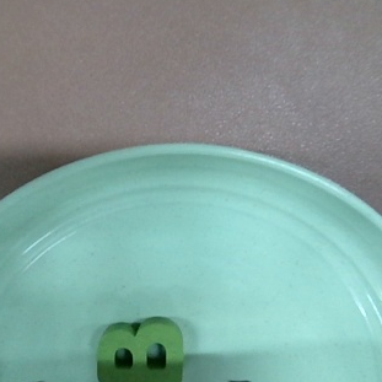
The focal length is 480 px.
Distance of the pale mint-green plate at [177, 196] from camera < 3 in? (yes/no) no
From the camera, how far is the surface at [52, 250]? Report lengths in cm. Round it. 16
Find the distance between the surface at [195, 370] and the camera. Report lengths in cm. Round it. 17
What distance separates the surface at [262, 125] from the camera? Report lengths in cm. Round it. 17
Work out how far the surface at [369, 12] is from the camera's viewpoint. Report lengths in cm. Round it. 17
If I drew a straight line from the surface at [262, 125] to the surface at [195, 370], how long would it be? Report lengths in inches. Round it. 4
